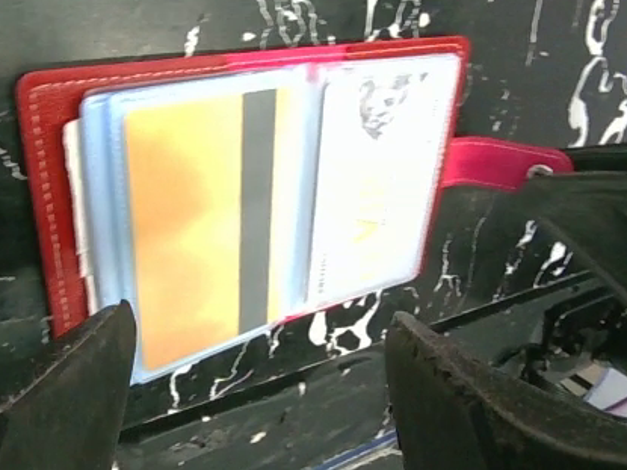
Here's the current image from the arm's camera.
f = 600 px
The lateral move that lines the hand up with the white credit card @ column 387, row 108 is 4.3 cm to the right.
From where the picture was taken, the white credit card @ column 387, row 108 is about 20.1 cm away.
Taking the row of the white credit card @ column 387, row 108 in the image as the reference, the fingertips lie below it.
